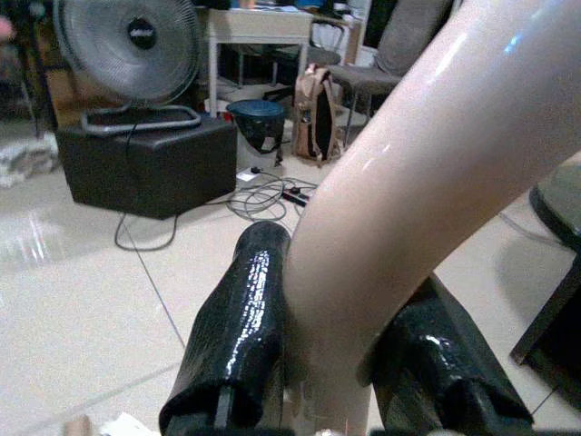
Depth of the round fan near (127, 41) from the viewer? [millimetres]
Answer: 1045
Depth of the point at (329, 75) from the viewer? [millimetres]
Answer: 1595
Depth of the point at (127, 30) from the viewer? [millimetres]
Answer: 1035
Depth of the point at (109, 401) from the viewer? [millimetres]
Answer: 754
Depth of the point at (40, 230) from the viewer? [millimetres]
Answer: 1141
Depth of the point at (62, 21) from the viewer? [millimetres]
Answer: 956
